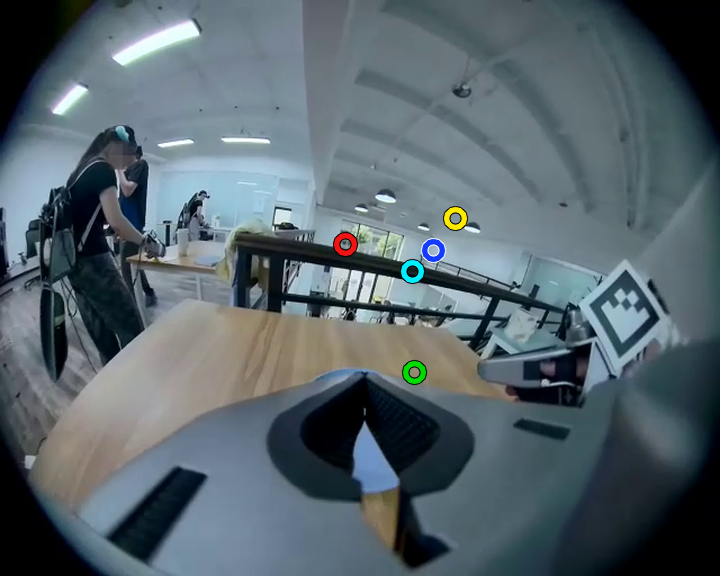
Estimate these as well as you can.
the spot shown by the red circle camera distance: 619 centimetres
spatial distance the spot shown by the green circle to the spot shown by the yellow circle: 686 centimetres
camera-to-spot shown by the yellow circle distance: 563 centimetres
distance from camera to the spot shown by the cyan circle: 77 centimetres
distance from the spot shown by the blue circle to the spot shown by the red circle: 356 centimetres
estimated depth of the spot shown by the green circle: 45 centimetres
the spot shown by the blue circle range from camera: 652 centimetres
